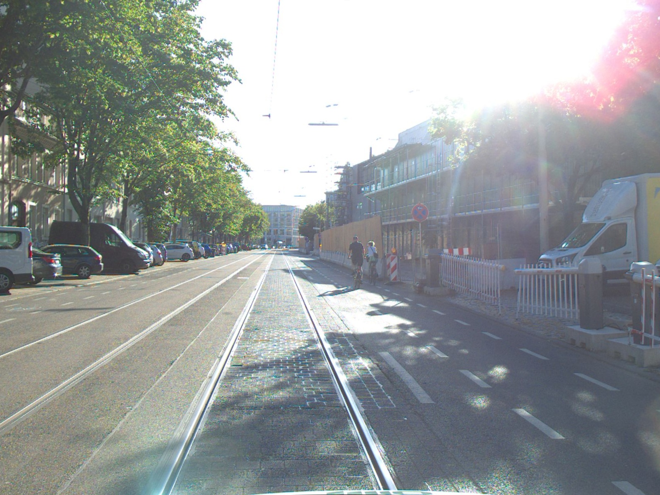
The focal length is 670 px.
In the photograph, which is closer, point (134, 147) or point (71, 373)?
point (71, 373)

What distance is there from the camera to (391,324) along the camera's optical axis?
13403 mm

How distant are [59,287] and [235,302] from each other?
32.5 feet

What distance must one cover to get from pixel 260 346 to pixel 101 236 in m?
28.5

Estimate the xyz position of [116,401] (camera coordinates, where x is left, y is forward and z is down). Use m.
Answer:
(2.07, 6.52, 1.42)

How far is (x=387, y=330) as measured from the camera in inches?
479

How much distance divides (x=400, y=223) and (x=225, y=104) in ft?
85.0

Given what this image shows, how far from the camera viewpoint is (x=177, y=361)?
28.9 ft

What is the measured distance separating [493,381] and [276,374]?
2.55m

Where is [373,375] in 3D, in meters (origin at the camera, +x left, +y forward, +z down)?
(-0.53, 8.06, 1.47)

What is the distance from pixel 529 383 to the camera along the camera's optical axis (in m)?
7.86

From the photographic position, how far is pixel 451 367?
8.65 m

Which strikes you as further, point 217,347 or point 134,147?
point 134,147

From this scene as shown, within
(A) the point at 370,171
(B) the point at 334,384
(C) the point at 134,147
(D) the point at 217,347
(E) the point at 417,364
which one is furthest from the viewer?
(A) the point at 370,171

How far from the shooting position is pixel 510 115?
76.3ft

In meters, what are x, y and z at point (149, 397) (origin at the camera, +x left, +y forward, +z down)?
(1.78, 6.62, 1.41)

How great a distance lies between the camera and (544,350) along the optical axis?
10417 mm

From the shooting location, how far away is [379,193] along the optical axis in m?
60.5

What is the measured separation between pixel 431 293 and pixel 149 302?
8.98 meters

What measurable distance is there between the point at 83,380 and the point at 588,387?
5.78 metres

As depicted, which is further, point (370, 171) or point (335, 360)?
point (370, 171)

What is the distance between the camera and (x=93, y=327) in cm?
1229

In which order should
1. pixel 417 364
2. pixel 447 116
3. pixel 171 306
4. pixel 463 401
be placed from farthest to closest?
pixel 447 116 → pixel 171 306 → pixel 417 364 → pixel 463 401
